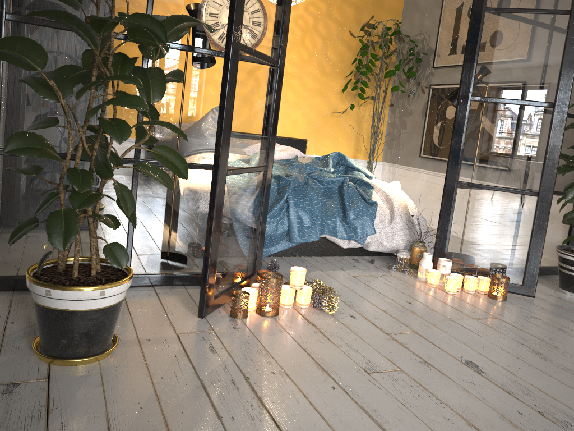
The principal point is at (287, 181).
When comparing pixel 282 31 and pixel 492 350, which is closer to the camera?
pixel 492 350

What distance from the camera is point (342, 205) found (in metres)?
3.54

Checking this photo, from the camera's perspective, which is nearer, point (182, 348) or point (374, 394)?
point (374, 394)

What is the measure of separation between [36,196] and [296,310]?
4.39 ft

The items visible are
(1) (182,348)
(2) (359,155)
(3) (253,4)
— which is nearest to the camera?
(1) (182,348)

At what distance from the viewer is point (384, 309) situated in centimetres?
263

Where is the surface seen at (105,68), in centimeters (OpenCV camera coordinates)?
(-63, -39, 171)

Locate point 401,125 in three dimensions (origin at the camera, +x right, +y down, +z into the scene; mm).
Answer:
(1376, -667, 5955)

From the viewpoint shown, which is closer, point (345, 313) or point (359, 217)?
point (345, 313)

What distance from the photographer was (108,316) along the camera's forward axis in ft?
5.69

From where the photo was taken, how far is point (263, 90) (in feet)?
8.09

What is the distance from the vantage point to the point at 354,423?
1.56 m

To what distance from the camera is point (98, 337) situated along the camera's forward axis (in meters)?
1.73

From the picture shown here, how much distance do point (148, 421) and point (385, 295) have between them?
5.64 ft

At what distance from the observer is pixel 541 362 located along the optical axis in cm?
219

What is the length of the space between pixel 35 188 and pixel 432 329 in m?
1.99

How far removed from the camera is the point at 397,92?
6.07 metres

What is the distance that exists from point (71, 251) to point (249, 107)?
1.09 metres

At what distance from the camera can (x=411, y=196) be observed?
572 cm

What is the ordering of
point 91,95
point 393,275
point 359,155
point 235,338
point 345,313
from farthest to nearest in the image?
point 359,155, point 393,275, point 345,313, point 235,338, point 91,95

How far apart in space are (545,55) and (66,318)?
9.70 ft

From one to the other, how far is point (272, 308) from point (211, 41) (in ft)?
4.41

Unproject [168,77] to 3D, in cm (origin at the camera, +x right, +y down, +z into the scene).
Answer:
(-52, -46, 219)
